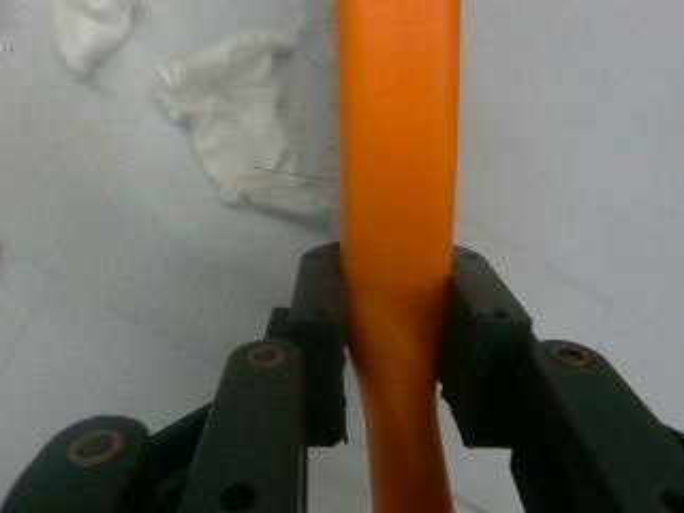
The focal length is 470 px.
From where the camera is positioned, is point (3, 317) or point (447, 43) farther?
point (3, 317)

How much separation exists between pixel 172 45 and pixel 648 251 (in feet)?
0.62

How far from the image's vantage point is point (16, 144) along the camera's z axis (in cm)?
16.9

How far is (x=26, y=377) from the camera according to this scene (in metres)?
0.17

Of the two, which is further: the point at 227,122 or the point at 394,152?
the point at 227,122

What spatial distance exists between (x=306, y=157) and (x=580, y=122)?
100mm

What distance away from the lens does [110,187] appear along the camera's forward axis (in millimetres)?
170

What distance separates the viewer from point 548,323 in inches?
6.72

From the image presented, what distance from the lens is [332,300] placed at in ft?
0.27

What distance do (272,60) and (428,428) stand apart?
0.428 ft

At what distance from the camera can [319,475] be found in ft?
0.57

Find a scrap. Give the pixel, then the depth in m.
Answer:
(238, 129), 0.164 m

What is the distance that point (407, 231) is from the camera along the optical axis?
0.09 meters

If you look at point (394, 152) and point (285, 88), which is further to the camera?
point (285, 88)

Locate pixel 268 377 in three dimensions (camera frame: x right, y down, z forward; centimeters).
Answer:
(-1.1, 1.7, 6.7)

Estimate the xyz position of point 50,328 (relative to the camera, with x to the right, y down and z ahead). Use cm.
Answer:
(-10.8, 2.7, 17.2)

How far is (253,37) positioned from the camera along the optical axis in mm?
162

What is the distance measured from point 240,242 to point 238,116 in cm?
4.5
